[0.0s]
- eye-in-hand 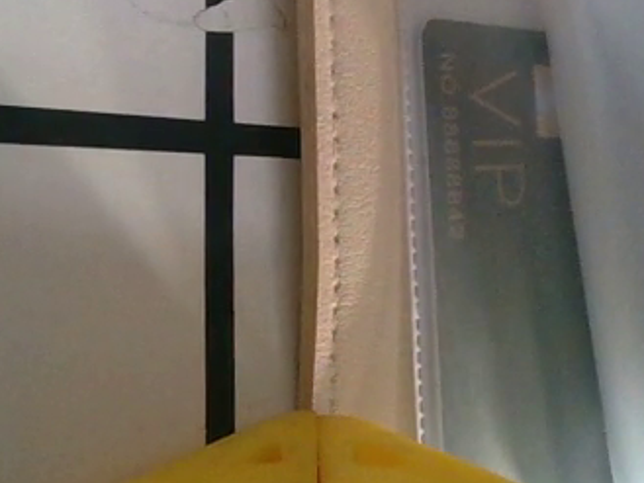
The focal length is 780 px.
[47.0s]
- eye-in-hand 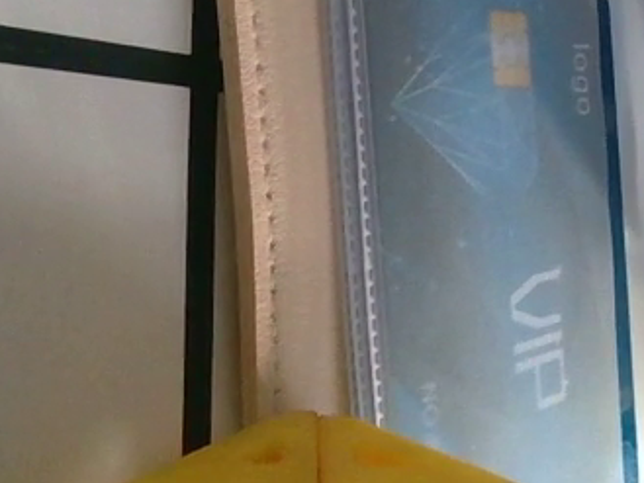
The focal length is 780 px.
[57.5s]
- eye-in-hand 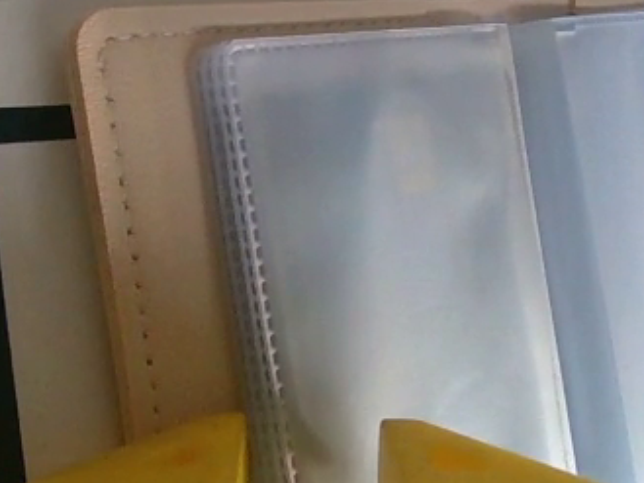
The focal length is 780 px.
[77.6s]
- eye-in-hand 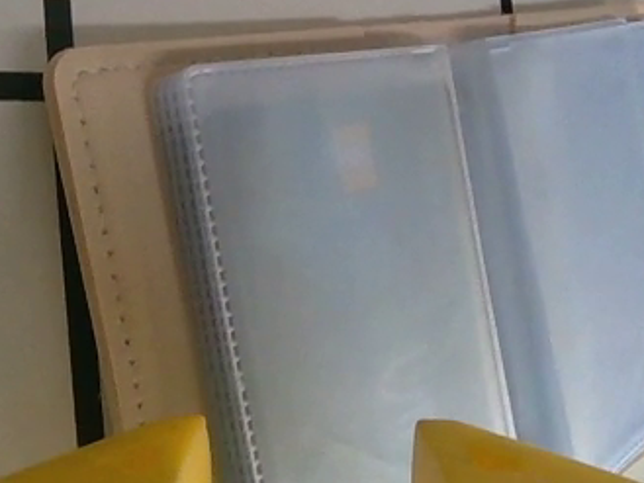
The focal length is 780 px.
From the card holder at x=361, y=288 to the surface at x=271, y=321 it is 1.8 cm.
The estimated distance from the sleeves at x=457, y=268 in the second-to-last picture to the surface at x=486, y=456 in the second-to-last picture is 4.4 cm.
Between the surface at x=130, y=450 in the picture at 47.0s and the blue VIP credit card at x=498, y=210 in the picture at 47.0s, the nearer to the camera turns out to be the surface at x=130, y=450 in the picture at 47.0s.
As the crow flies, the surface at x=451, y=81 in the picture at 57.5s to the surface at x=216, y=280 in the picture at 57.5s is 5.1 cm.
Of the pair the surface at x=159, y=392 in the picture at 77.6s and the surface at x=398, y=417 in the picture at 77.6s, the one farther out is the surface at x=398, y=417 in the picture at 77.6s.
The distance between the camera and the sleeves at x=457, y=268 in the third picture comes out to 12.2 cm.
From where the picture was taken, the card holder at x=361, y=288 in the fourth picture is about 12.4 cm away.
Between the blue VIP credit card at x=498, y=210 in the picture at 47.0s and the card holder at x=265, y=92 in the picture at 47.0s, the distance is 4.0 cm.
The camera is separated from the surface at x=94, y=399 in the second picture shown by 8.6 cm.
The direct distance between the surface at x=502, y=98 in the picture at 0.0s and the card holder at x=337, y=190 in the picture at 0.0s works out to 3.1 cm.
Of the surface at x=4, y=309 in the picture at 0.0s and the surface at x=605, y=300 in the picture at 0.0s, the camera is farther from the surface at x=605, y=300 in the picture at 0.0s.
